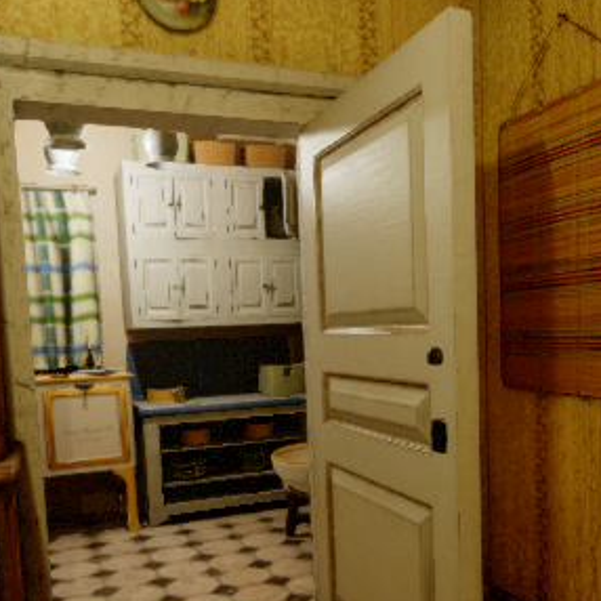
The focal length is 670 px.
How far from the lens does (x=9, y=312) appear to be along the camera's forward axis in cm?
237

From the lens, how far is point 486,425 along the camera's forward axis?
3.07m

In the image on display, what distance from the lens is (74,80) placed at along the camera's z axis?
8.21ft

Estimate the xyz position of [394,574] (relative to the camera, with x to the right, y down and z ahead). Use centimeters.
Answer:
(32, 93, 214)

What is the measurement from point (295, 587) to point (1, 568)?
1.82 meters

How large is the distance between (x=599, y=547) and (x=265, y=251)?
3.20 m

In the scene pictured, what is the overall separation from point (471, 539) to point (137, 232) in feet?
11.4

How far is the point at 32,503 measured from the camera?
2345 millimetres

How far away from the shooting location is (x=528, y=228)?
9.14 feet

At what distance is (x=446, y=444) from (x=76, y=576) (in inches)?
104

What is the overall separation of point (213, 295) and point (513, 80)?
2.58 m

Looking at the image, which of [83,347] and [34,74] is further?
[83,347]

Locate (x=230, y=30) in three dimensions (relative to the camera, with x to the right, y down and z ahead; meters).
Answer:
(-0.26, -1.00, 2.75)

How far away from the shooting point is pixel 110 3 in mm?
2598

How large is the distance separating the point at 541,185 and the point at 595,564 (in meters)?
1.49

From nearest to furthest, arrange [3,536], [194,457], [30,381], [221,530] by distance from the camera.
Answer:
[3,536], [30,381], [221,530], [194,457]

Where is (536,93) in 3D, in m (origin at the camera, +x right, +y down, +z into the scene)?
(0.95, -0.81, 2.80)

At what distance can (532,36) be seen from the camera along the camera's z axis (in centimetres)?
283

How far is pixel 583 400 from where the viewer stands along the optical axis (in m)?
2.51

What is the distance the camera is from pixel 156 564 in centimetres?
371

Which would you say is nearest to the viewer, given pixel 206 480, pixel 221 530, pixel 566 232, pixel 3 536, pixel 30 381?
pixel 3 536

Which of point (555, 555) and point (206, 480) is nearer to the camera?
point (555, 555)

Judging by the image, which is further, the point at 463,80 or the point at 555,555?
the point at 555,555
